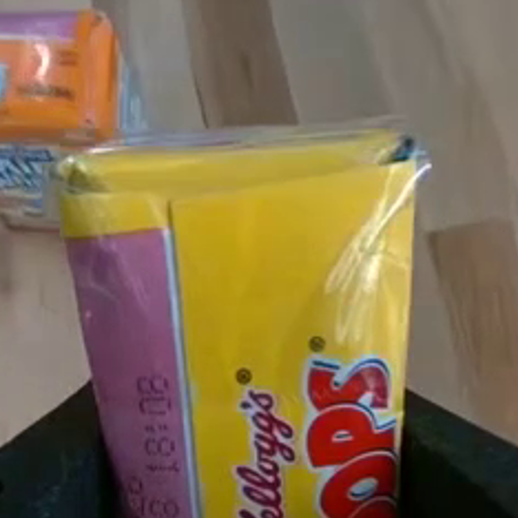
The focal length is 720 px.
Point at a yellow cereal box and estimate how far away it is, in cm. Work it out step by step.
Pixel: (242, 237)
Opposite edges: (100, 401), (401, 401)
Size in pixels = 401 - 100 = 301 px
Real size: about 3.4 cm
Depth = focal length * real size / size in pixels = 720 * 3.4 / 301 = 8.1 cm
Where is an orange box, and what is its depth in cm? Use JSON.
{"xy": [12, 87], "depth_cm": 22.7}
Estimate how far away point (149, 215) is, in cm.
7.6
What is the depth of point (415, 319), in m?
0.318
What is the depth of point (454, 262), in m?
0.321
